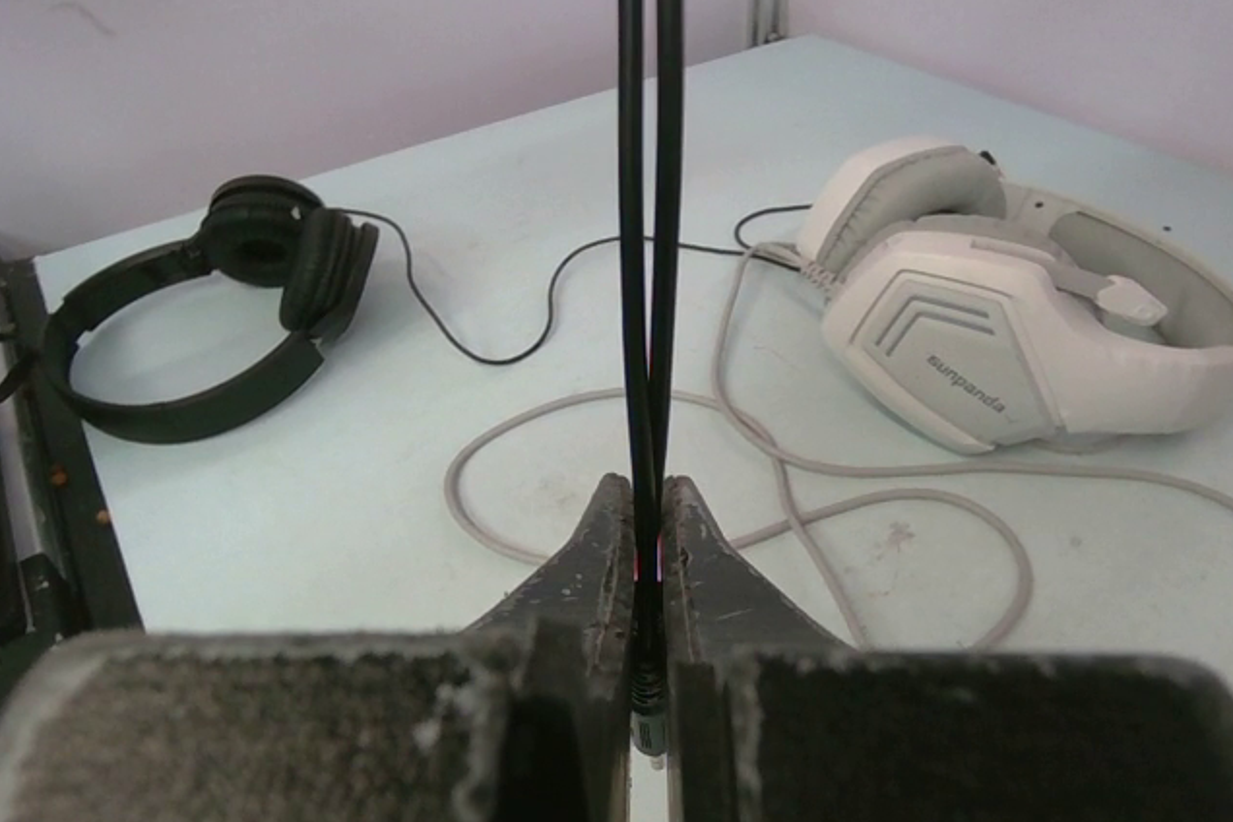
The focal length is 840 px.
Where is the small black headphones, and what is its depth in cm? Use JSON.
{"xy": [278, 241], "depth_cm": 46.7}
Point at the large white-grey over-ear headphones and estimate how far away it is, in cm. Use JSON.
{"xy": [1003, 284], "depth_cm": 32.7}
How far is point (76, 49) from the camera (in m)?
0.56
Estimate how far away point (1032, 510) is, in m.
0.35
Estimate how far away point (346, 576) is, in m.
0.34
